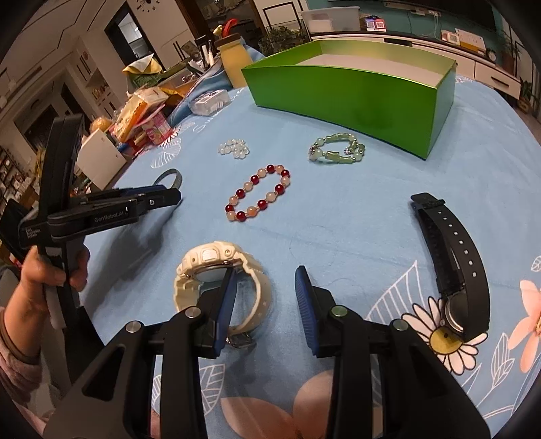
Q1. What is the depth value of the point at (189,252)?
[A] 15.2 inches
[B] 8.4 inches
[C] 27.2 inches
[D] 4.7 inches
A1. D

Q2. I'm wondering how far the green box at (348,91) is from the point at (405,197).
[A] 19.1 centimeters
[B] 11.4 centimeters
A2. B

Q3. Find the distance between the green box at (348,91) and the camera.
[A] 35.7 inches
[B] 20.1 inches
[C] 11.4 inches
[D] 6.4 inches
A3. D

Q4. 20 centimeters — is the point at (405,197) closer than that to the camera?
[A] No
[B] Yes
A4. B

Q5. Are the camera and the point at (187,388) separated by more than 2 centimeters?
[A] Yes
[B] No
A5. A

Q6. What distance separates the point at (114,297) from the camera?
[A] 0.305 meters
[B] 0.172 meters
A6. B

